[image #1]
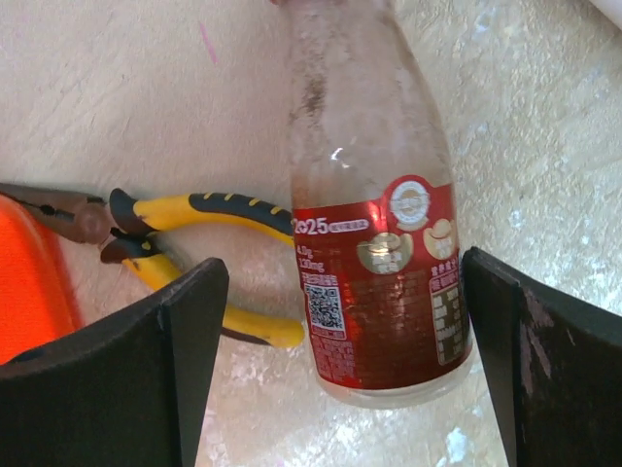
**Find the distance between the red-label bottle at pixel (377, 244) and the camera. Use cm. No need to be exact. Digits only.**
11

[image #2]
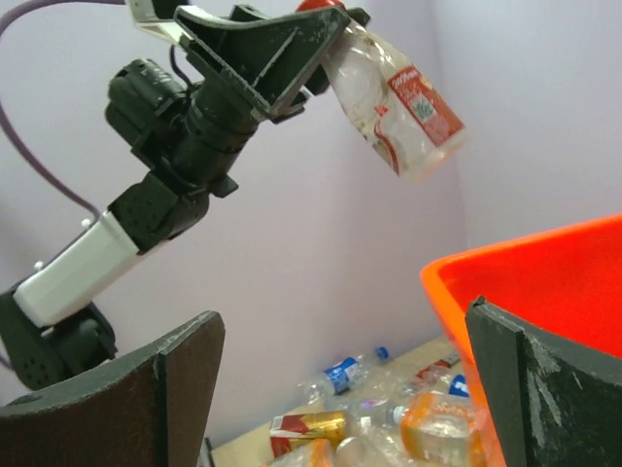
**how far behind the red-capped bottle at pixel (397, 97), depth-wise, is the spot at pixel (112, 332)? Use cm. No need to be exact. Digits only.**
23

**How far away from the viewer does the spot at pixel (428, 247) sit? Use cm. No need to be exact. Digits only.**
104

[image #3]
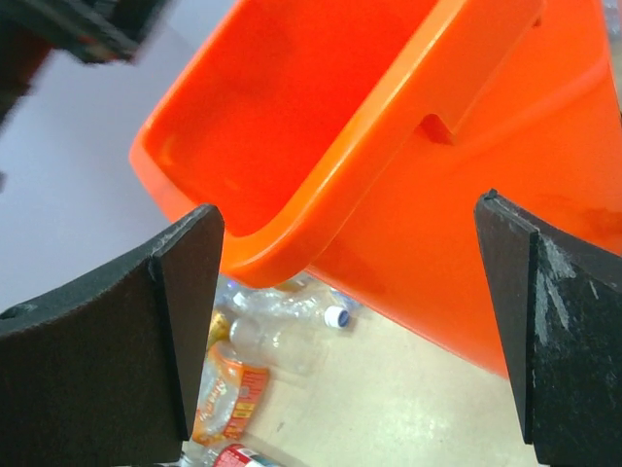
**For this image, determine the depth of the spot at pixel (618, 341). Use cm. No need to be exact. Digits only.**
6

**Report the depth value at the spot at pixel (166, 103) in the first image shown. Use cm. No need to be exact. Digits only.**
20

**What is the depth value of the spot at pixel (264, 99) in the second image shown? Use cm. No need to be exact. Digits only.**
31

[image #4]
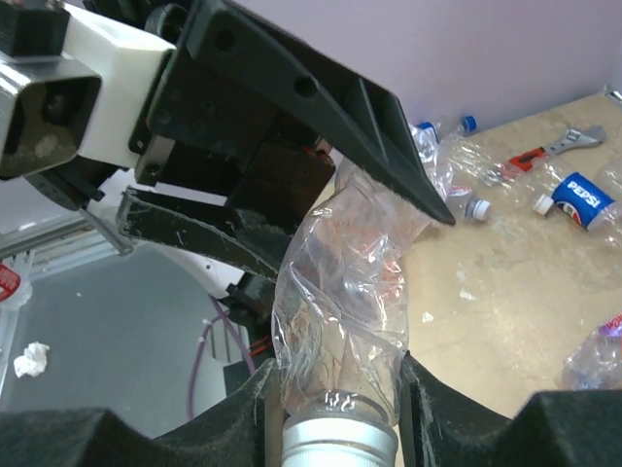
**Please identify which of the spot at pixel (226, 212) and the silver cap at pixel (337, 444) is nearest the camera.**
silver cap at pixel (337, 444)

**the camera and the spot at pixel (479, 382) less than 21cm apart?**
no

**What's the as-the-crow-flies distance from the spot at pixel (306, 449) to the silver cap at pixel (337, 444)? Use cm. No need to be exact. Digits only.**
1

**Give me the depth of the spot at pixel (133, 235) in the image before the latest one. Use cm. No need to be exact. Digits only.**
85

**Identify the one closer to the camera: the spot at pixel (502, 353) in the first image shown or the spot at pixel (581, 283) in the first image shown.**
spot at pixel (502, 353) in the first image shown

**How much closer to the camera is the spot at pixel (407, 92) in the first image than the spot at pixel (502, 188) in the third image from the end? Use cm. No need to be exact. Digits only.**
75

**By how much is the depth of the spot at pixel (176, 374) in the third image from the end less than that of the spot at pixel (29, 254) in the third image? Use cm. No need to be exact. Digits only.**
64

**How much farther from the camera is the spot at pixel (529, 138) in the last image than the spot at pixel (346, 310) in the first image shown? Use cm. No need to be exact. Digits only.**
55

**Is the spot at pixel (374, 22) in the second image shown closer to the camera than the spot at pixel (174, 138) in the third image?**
no

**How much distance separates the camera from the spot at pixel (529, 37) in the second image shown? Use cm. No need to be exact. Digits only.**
74

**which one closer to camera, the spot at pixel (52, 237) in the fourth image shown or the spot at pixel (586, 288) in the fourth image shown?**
spot at pixel (586, 288) in the fourth image shown

